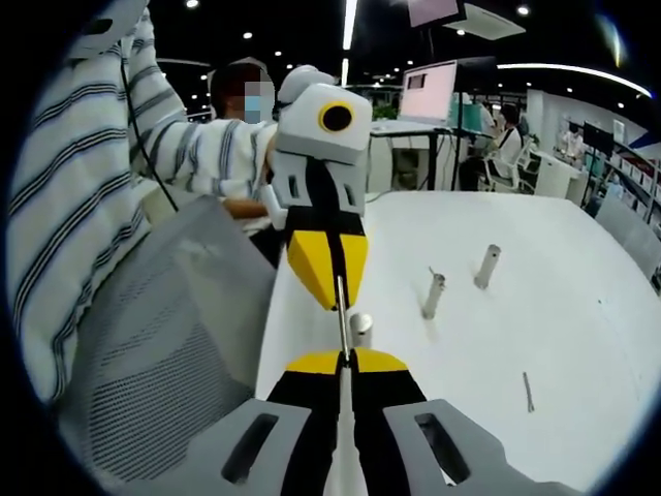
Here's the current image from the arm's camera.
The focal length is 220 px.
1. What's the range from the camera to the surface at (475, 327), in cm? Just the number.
22
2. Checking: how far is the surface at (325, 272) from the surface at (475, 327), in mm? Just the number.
217
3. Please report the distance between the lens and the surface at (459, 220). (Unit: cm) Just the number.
43
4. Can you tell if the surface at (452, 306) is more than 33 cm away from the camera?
no
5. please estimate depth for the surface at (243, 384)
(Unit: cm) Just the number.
20
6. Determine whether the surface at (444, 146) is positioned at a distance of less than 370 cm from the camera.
yes
